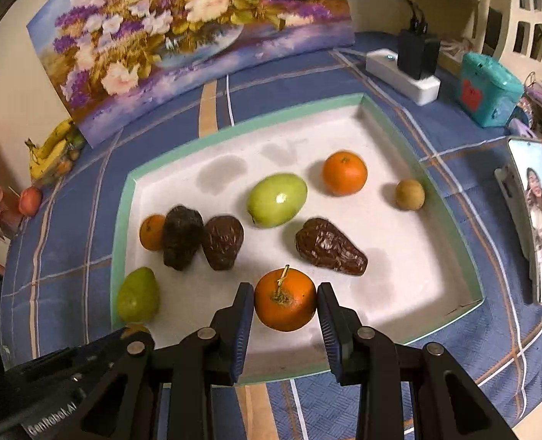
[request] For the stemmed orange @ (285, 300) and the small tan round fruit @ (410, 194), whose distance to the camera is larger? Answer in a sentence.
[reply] From the camera's viewpoint, the farther of the stemmed orange @ (285, 300) and the small tan round fruit @ (410, 194) is the small tan round fruit.
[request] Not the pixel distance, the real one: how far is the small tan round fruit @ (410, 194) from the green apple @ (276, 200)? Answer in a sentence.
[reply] The distance from the small tan round fruit @ (410, 194) to the green apple @ (276, 200) is 10.5 centimeters.
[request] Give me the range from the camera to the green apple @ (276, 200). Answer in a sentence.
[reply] As far as I can tell, the green apple @ (276, 200) is 17.2 centimeters from the camera.
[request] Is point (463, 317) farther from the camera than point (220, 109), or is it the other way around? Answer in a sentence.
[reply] Measured from the camera, the farther of point (463, 317) and point (220, 109) is point (220, 109).
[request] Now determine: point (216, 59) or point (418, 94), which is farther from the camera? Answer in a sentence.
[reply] Of point (216, 59) and point (418, 94), the more remote from the camera is point (216, 59).
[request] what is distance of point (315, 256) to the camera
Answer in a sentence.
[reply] In this image, the depth of point (315, 256) is roughly 15.4 centimeters.
